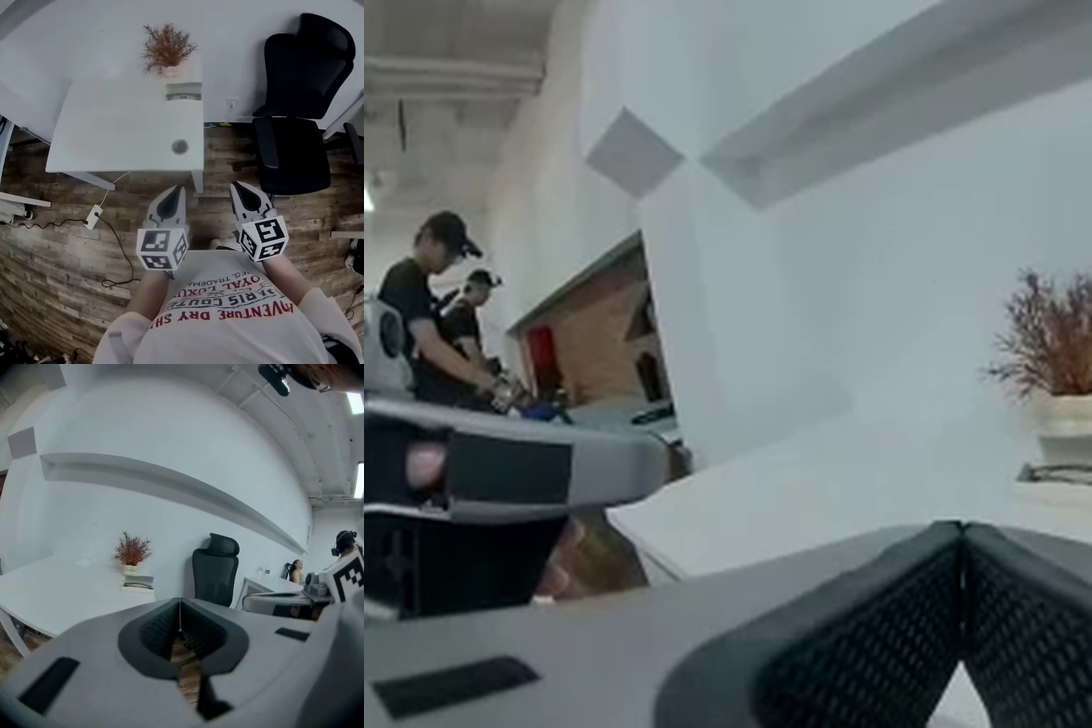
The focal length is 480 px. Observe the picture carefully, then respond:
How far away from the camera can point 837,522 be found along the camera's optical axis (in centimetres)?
63.0

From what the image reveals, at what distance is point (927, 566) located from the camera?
0.098 metres

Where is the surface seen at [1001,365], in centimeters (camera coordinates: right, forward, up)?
(47.0, 76.8, -1.6)

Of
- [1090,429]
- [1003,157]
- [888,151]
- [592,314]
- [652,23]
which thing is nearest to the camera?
[1090,429]

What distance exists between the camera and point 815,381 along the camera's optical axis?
1.258 metres

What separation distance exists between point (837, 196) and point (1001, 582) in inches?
41.59

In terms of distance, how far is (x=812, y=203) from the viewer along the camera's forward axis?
1.120m

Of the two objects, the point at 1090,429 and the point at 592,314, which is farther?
the point at 592,314

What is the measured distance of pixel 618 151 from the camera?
138.0cm

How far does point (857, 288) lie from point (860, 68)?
470 mm

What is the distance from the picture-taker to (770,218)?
127.7 cm

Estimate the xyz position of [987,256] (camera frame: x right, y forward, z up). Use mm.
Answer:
(435, 737, 182)

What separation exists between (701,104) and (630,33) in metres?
0.278

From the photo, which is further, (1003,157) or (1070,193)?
(1003,157)

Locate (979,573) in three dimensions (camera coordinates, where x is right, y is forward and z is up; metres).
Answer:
(0.050, 0.095, -0.049)

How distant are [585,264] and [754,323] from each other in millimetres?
1385

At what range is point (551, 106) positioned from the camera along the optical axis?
2793 mm

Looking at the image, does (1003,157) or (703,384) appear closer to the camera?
(1003,157)

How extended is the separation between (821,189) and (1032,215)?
0.544 m

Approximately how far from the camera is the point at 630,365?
2.521 meters

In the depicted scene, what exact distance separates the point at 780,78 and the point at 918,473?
31.56 inches

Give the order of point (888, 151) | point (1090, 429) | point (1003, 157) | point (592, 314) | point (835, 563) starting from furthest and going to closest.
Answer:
point (592, 314), point (888, 151), point (1003, 157), point (1090, 429), point (835, 563)

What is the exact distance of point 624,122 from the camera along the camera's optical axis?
1.239 metres
